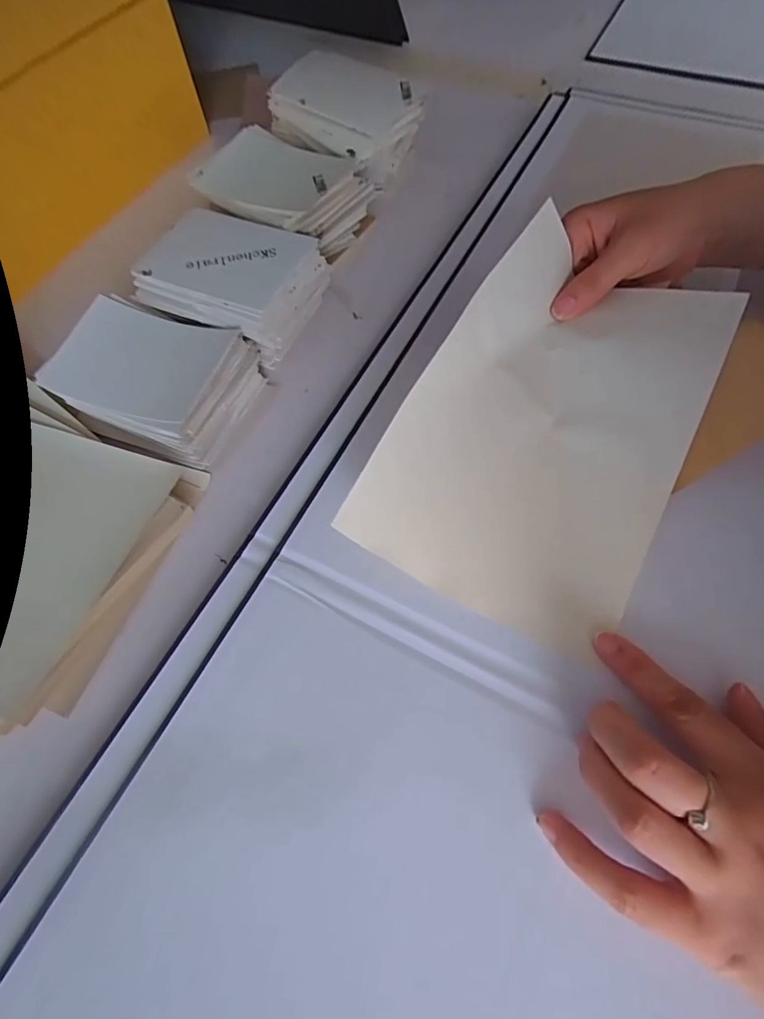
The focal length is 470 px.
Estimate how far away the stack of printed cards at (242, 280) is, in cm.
34.6
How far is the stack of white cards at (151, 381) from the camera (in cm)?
31.8
